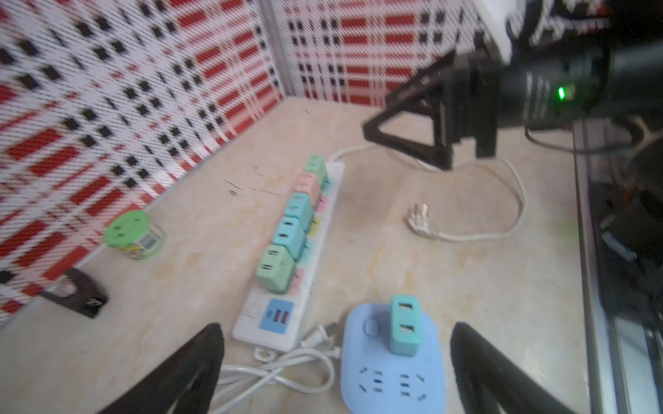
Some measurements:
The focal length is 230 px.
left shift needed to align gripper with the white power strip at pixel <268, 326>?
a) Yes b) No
a)
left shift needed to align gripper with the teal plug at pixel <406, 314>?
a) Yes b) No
b)
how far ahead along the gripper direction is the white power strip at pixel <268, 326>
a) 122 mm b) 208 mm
a)
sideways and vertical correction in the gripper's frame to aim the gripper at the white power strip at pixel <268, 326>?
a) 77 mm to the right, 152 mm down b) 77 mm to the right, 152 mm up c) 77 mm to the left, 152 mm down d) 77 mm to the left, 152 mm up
c)
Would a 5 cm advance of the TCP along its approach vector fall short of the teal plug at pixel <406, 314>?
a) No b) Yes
b)
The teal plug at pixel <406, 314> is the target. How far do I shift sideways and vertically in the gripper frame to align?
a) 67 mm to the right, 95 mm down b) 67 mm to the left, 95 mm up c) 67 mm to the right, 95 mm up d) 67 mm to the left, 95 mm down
a)
